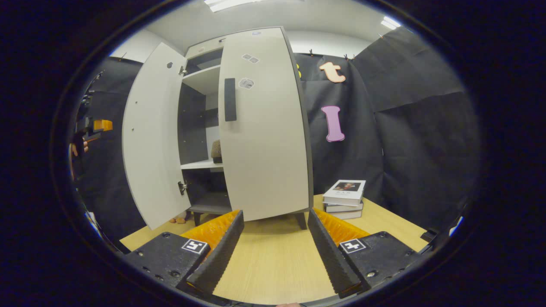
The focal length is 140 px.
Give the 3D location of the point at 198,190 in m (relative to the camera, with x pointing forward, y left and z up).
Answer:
(0.570, 0.356, -0.200)

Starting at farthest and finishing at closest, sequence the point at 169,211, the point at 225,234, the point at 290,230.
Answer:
1. the point at 290,230
2. the point at 169,211
3. the point at 225,234

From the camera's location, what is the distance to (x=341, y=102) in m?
0.88

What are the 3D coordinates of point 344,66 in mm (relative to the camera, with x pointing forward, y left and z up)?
(864, -634, 891)

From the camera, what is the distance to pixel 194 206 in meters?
0.47

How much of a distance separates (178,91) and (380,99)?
4.200 feet

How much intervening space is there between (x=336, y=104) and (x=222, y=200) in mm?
1010

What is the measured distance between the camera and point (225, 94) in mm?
341

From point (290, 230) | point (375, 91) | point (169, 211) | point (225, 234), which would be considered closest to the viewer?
point (225, 234)

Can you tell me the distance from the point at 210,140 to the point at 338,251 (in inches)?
31.19

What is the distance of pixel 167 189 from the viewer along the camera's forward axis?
14.41 inches

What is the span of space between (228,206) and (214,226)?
0.42 meters

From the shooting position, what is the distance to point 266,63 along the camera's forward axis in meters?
0.39

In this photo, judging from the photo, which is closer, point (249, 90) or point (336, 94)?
point (249, 90)

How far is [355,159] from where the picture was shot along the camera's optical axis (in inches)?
35.98

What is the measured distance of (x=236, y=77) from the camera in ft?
1.18

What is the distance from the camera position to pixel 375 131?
0.86 metres

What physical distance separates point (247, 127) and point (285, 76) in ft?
0.79

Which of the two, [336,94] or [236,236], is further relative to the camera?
[336,94]

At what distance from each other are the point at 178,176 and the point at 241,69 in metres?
0.50

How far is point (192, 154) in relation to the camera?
0.57m

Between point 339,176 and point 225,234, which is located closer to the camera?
point 225,234

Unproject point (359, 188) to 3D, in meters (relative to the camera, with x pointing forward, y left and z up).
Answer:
(0.527, -0.400, -0.179)
